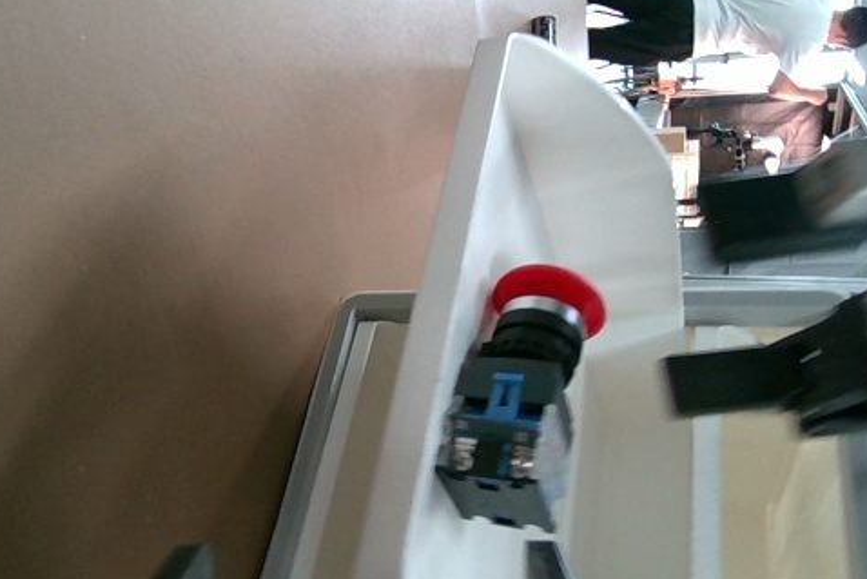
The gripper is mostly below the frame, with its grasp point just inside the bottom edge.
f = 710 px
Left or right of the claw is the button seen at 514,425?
right
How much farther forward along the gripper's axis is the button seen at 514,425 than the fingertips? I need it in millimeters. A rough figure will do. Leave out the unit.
28
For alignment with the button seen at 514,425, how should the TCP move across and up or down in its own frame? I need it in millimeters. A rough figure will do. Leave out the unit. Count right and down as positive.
37, -27
